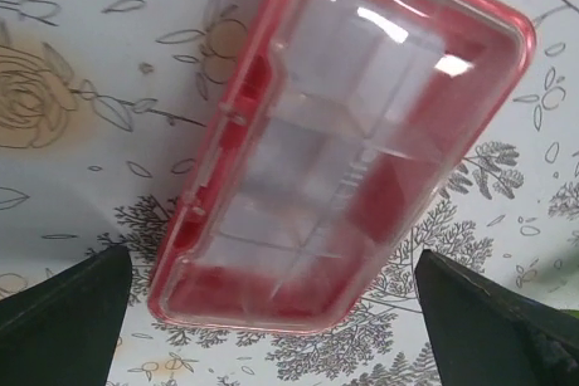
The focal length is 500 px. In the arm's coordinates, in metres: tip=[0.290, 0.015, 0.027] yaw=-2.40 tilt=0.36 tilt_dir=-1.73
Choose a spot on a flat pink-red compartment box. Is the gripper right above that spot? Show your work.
Flat pink-red compartment box: at (345, 122)
Where the gripper would land: (271, 254)
Gap right in the picture ≈ 0.021 m
Gap up in the picture ≈ 0.042 m
Picture right, in the arm's axes = (cos(yaw), sin(yaw)) = (cos(-2.40), sin(-2.40)) = (-0.737, -0.675)
Picture up, in the arm's axes = (-sin(yaw), cos(yaw)) = (0.675, -0.737)
Move = gap right × picture right + gap up × picture up = 0.021 × (-0.737, -0.675) + 0.042 × (0.675, -0.737) = (0.013, -0.045) m
Goal = tip + move = (0.290, 0.015) + (0.013, -0.045) = (0.303, -0.030) m
Length of the move = √(0.013² + (-0.045)²) = 0.047 m
Lined up (within 0.02 m)? 0.047 ≥ 0.02, so no
